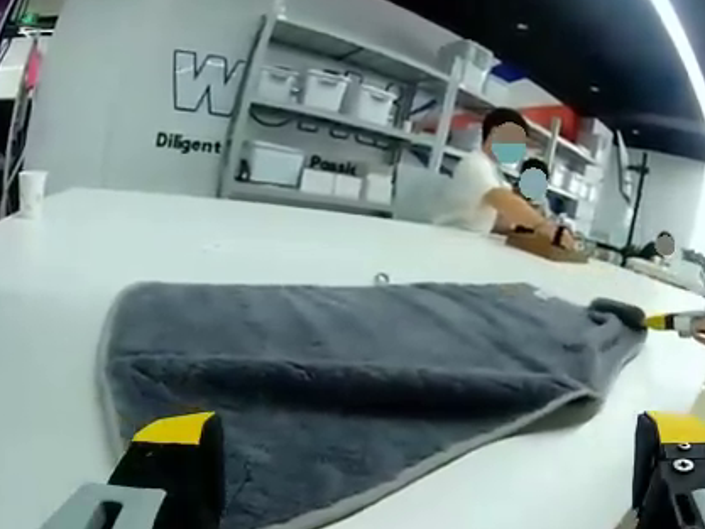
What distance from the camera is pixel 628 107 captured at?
11.366 ft

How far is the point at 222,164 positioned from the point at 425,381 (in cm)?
276.0

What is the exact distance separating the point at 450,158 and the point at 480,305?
9.966 feet

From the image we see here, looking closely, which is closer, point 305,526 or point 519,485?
point 305,526

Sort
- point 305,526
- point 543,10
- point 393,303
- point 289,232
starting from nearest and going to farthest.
point 305,526 < point 393,303 < point 289,232 < point 543,10

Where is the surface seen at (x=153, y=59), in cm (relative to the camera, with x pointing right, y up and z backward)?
(-160.2, 148.8, -207.6)

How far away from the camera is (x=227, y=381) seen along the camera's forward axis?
22.0 cm

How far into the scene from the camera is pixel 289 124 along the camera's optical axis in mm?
2770

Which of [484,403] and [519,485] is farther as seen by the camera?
[484,403]

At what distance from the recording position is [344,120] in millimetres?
2280

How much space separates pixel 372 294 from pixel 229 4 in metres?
2.907

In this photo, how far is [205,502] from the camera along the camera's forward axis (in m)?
0.075

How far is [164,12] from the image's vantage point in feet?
6.423

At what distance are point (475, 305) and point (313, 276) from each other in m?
0.238

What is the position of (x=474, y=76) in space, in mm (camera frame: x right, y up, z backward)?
(1004, 1666, -2706)

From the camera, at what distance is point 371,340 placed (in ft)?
1.109

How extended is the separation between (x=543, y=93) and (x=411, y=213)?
3.659 metres

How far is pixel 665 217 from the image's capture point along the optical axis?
415.0 centimetres

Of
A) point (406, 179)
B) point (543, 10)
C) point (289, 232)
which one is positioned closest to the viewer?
point (289, 232)

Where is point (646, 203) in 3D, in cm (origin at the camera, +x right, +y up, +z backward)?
(488.2, 105.1, -445.7)

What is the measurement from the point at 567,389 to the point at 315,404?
20.8 centimetres

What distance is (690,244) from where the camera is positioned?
3.714 m
